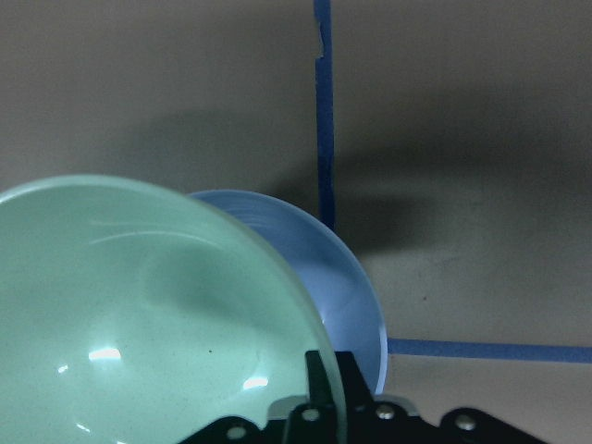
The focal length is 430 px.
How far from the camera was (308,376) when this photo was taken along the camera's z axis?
140 millimetres

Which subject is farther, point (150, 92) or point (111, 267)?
point (150, 92)

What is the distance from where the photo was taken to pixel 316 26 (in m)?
0.250

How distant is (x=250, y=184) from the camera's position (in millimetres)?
271

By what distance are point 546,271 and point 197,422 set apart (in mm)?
204

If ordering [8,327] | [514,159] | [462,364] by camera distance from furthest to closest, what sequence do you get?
[462,364]
[514,159]
[8,327]

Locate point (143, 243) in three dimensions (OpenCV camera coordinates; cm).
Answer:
(-6.0, 0.8, 16.6)

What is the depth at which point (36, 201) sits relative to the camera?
141 millimetres

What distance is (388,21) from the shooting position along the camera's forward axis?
0.796ft

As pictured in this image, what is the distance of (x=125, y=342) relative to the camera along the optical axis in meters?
0.182

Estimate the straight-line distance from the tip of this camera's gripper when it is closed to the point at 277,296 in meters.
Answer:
0.036

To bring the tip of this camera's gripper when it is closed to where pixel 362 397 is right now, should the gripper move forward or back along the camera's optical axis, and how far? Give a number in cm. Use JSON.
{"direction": "back", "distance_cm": 3.8}

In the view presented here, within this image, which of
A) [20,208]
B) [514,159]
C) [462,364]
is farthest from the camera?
[462,364]

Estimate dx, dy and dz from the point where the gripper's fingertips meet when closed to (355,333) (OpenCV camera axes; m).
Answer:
(0.019, 0.003, 0.078)

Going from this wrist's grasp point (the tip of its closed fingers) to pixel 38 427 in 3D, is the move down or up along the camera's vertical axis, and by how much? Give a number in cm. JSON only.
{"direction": "down", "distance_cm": 2.3}

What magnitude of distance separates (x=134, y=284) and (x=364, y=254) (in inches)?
5.48

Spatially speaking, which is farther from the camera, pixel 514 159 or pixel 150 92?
pixel 150 92

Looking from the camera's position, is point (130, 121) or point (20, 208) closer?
point (20, 208)

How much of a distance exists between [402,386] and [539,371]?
81 mm

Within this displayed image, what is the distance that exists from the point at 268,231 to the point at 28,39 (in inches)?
8.20

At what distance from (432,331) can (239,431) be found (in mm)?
186

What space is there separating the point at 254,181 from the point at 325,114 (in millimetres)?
60

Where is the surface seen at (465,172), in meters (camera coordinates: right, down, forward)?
(0.096, -0.029, 0.247)

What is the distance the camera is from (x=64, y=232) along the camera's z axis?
15.4cm

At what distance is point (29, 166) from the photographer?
0.297m

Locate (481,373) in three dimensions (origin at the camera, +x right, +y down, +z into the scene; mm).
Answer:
(111, 91, 260)

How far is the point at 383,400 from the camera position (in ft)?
0.387
